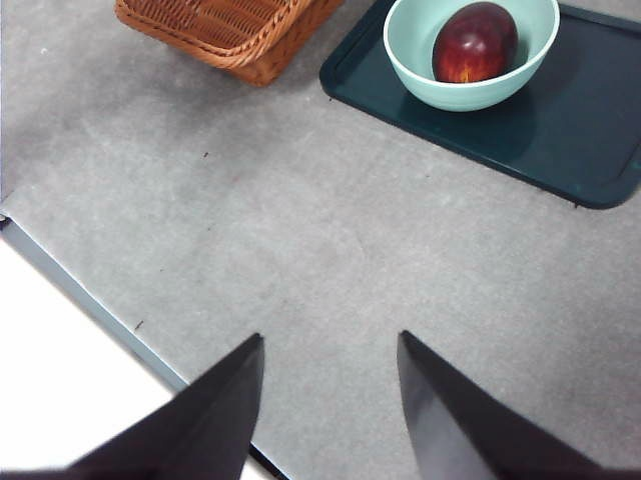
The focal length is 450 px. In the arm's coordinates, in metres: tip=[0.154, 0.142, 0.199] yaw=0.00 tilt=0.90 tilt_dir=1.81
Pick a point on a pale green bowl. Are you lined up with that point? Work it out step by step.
Pale green bowl: at (471, 92)
Where the gripper would land if it went straight down: (411, 423)
Gap right in the picture ≈ 0.062 m
Gap up in the picture ≈ 0.199 m
Picture right, in the arm's axes = (cos(yaw), sin(yaw)) = (cos(0.00), sin(0.00)) = (1.000, 0.000)
Picture up, in the arm's axes = (-sin(yaw), cos(yaw)) = (0.000, 1.000)
Move = gap right * picture right + gap up * picture up = 0.062 * (1.000, 0.000) + 0.199 * (0.000, 1.000) = (0.062, 0.199) m
Goal = tip + move = (0.154, 0.142) + (0.062, 0.199) = (0.216, 0.341) m
Distance to move = sqrt(0.062^2 + 0.199^2) = 0.208 m
Lined up (within 0.02 m)? 0.208 >= 0.02, so no
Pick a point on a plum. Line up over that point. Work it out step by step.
Plum: at (475, 42)
Where the gripper would land if it went straight down: (411, 423)
Gap right in the picture ≈ 0.070 m
Gap up in the picture ≈ 0.238 m
Picture right, in the arm's axes = (cos(yaw), sin(yaw)) = (cos(0.00), sin(0.00)) = (1.000, 0.000)
Picture up, in the arm's axes = (-sin(yaw), cos(yaw)) = (0.000, 1.000)
Move = gap right * picture right + gap up * picture up = 0.070 * (1.000, 0.000) + 0.238 * (0.000, 1.000) = (0.070, 0.238) m
Goal = tip + move = (0.154, 0.142) + (0.070, 0.238) = (0.224, 0.380) m
Distance to move = sqrt(0.070^2 + 0.238^2) = 0.248 m
Lined up already (within 0.02 m)? 0.248 >= 0.02, so no
